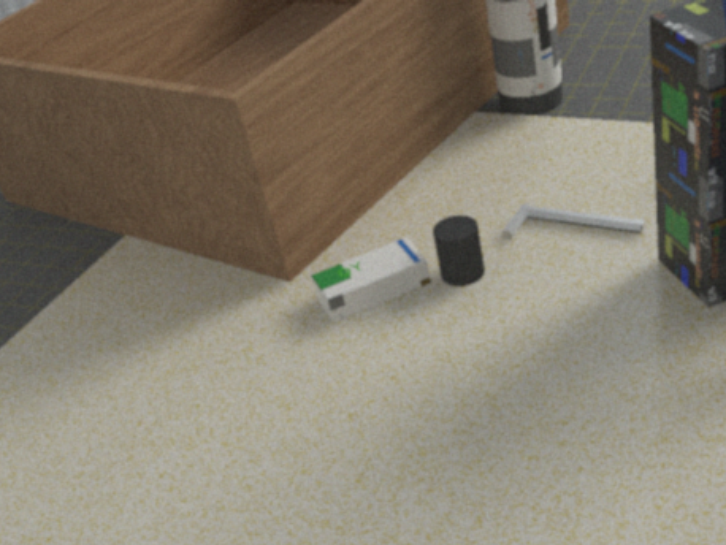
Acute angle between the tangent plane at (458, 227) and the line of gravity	90 degrees
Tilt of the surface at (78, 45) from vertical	0 degrees
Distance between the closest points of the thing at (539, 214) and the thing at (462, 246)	1.0 in
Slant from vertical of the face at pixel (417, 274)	1 degree
